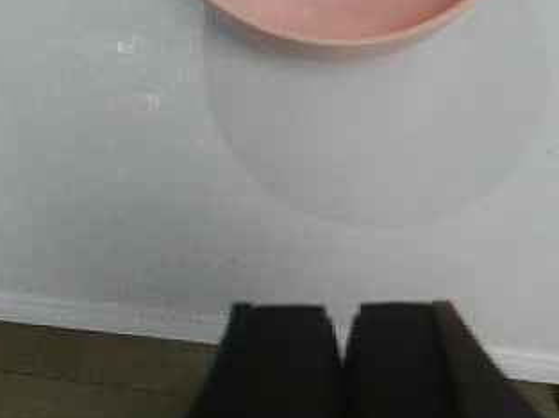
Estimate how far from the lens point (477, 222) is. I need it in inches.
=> Approx. 12.7in
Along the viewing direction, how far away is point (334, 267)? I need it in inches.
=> Approx. 12.6in
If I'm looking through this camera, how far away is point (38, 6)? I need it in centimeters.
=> Approx. 34.9cm
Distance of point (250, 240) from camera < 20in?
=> Yes
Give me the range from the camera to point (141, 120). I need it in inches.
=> Approx. 13.2in
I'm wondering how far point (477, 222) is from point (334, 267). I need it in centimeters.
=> Approx. 5.6cm
